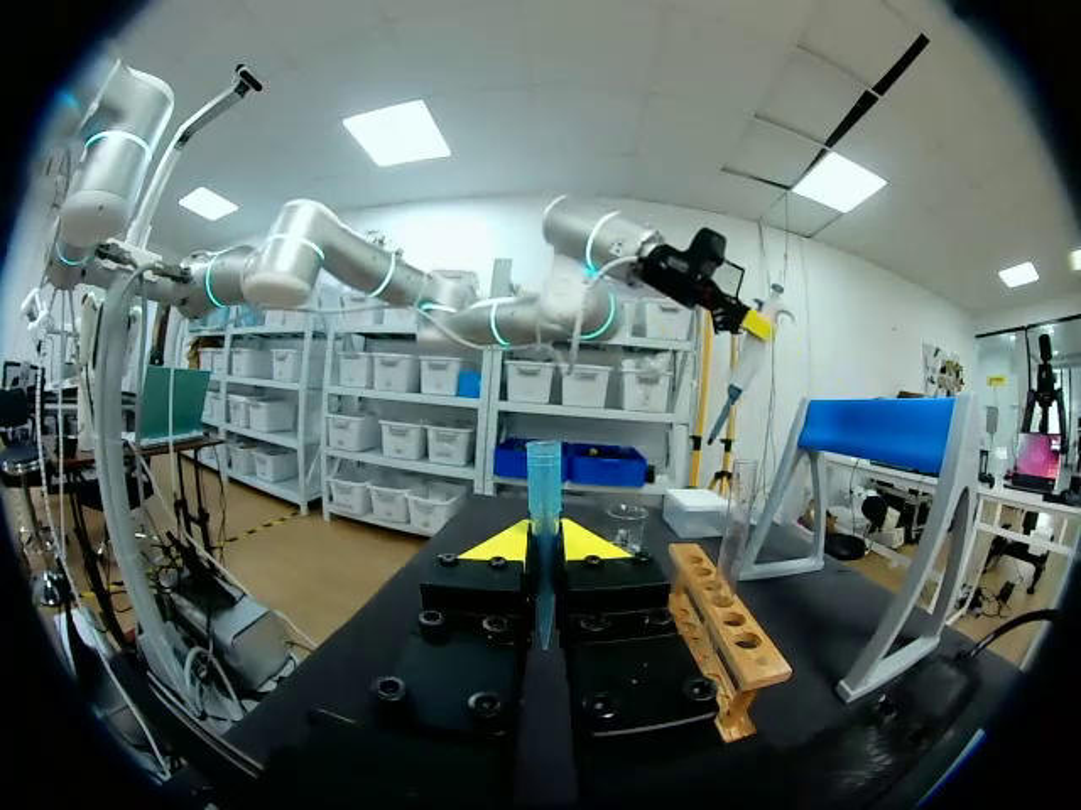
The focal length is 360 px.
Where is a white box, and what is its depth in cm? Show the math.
Pixel: (527, 375)
Opposite edges: (507, 382), (551, 382)
Span in pixels = 551 - 507 = 44 px
Physical span: about 25.1 cm
Distance from the camera = focal length * physical span / span in pixels = 360 * 25.1 / 44 = 205.4 cm
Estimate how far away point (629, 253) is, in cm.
44.6
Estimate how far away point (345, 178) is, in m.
2.188
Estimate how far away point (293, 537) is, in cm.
169.5
